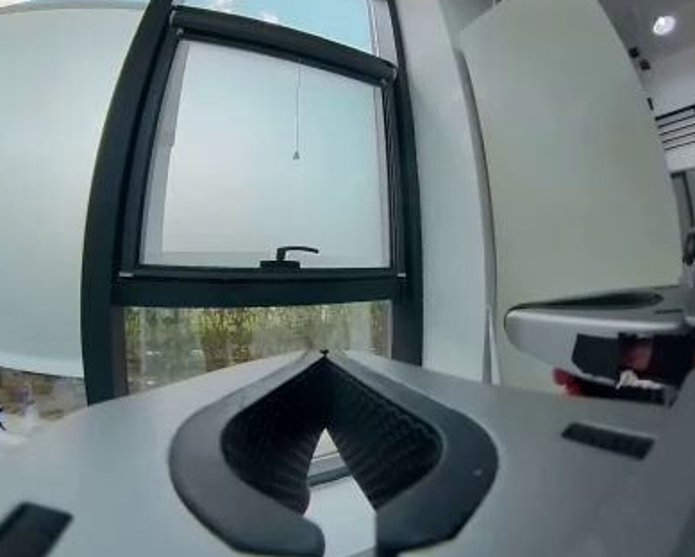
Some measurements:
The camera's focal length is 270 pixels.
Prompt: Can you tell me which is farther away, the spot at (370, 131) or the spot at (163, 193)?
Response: The spot at (370, 131)

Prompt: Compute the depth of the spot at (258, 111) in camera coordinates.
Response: 72.6cm

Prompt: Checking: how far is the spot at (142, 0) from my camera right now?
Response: 44.8cm

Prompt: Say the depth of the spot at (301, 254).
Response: 81.6cm

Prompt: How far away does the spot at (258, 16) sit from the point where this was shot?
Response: 68.3cm

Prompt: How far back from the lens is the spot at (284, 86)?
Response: 76.4cm

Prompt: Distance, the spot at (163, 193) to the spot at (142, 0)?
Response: 72.5cm

